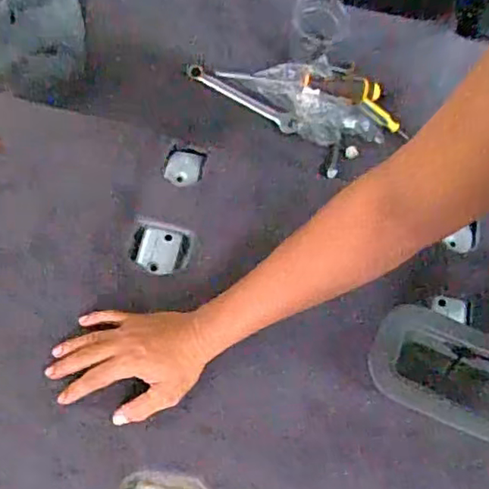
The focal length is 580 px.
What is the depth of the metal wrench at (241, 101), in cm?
87.9
